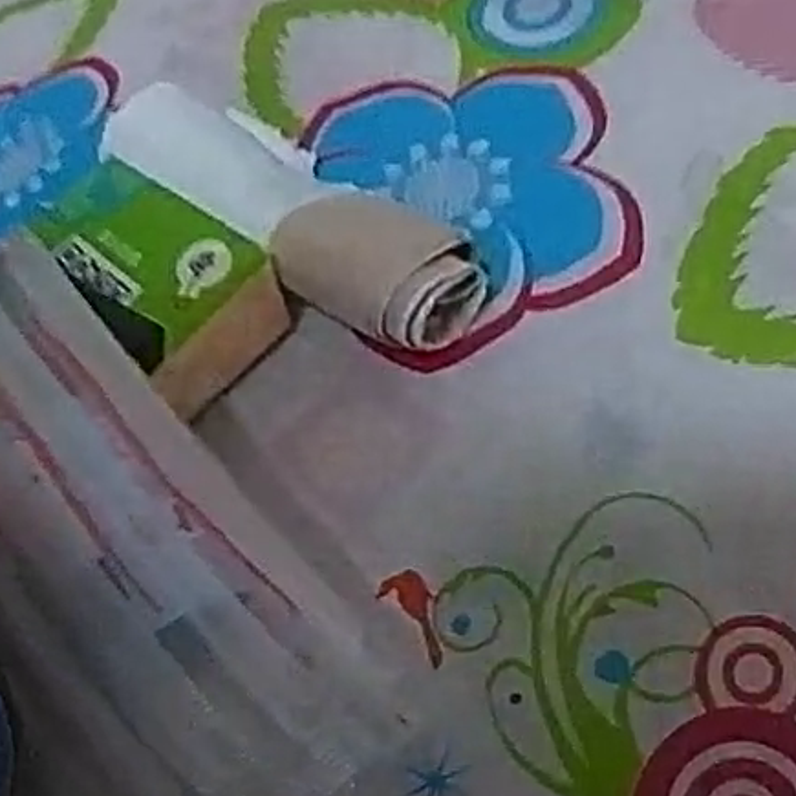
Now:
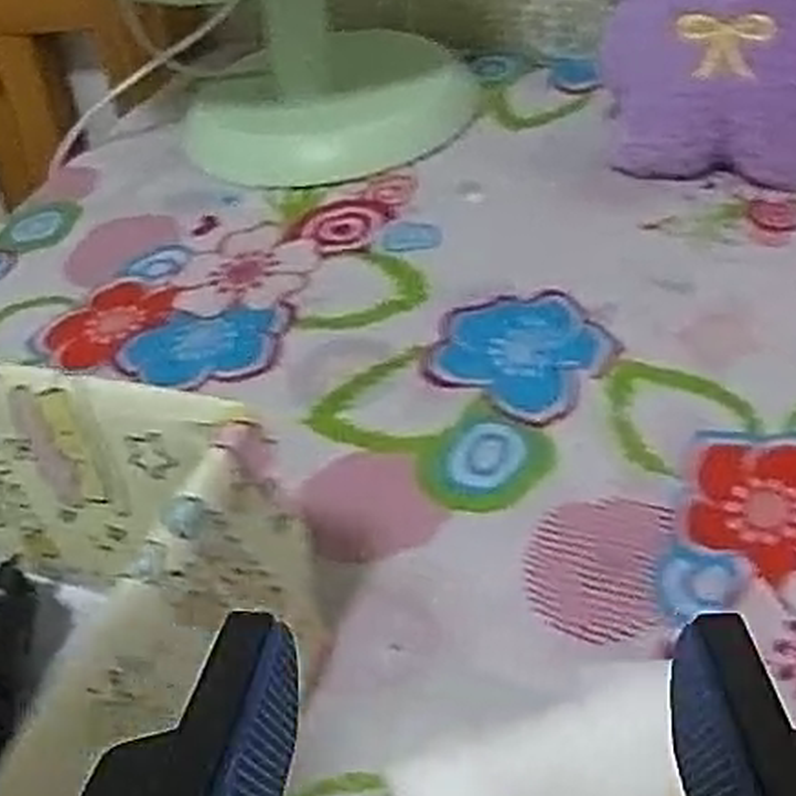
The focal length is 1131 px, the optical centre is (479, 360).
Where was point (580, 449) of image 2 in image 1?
out of view
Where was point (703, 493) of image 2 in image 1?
out of view
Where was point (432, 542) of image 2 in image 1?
out of view
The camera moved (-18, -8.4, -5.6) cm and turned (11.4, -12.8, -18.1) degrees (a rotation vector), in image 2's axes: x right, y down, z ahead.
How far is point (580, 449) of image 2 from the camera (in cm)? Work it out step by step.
In image 1: out of view, so can't triangulate
Estimated depth: about 40.2 cm
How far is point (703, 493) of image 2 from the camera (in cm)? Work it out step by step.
In image 1: out of view, so can't triangulate
Estimated depth: about 37.8 cm
